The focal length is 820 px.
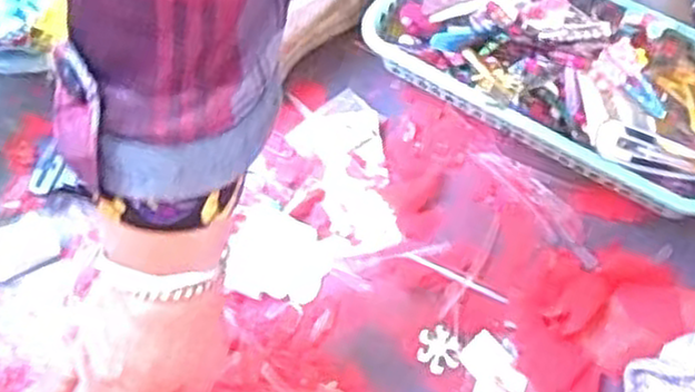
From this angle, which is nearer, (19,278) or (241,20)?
(241,20)

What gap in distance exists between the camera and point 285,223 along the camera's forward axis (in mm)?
563

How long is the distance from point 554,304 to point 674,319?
72mm

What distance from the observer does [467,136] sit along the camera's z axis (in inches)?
22.89

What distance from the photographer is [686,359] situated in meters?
0.327

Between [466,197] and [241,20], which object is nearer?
[241,20]

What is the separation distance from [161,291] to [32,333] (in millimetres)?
203

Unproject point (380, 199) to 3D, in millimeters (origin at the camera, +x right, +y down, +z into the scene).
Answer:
(23, 2, 560)

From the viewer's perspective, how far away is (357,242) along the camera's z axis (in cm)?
55.4

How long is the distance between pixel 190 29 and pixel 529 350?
0.982 ft

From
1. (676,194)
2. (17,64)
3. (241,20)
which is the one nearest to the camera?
(241,20)

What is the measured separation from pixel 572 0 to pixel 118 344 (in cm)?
35.8

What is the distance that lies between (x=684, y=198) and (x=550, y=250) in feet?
0.293

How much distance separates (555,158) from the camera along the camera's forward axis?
561mm

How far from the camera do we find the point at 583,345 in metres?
0.502

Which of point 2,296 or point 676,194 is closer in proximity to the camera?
point 676,194

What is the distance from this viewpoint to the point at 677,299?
0.507 m

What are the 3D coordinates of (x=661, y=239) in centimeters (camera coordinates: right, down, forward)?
(20.7, 2.8, 53.8)

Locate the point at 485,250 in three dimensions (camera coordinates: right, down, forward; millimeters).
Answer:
(92, 35, 544)

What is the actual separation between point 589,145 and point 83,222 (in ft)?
1.143

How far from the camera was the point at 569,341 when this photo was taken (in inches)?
19.64

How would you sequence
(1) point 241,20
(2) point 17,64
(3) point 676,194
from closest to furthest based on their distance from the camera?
(1) point 241,20, (3) point 676,194, (2) point 17,64

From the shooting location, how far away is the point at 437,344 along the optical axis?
521 mm
